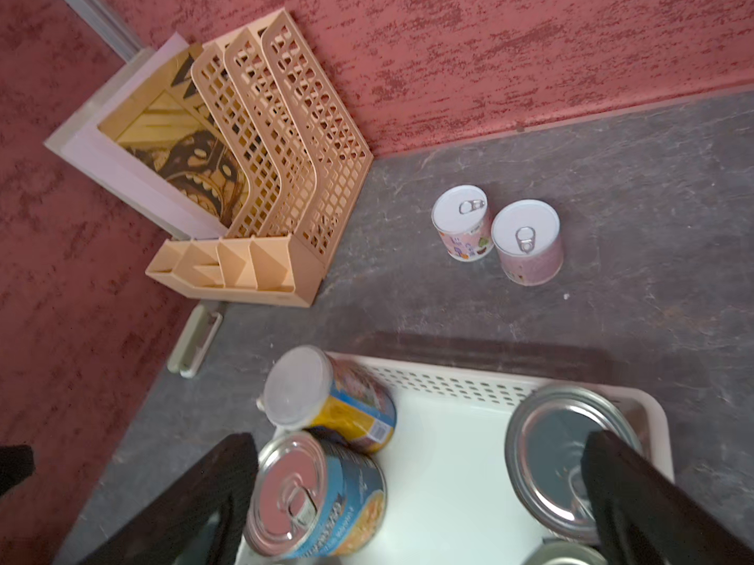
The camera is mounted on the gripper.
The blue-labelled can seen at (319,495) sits 28.6 centimeters from the camera.
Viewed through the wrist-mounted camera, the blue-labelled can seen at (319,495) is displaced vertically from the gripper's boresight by 20.4 centimeters down.
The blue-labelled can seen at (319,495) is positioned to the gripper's left.
